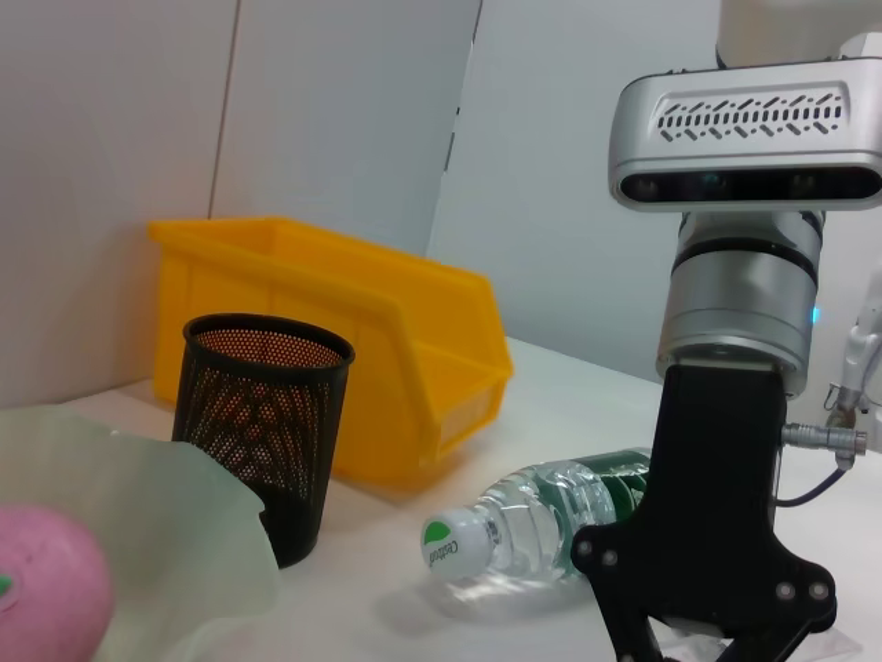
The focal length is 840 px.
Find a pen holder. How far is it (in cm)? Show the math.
Location: (262, 413)
Opposite edges: (174, 421), (333, 453)
Size in the image = sqrt((333 - 174)^2 + (453 - 421)^2) = 162 px
Real size ≈ 7.6 cm
Depth = focal length * real size / size in the image = 840 * 7.6 / 162 = 39.4 cm
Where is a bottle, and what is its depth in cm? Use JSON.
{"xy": [536, 515], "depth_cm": 41.4}
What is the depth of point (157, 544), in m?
0.364
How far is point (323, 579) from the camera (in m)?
0.404
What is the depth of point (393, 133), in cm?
82.6
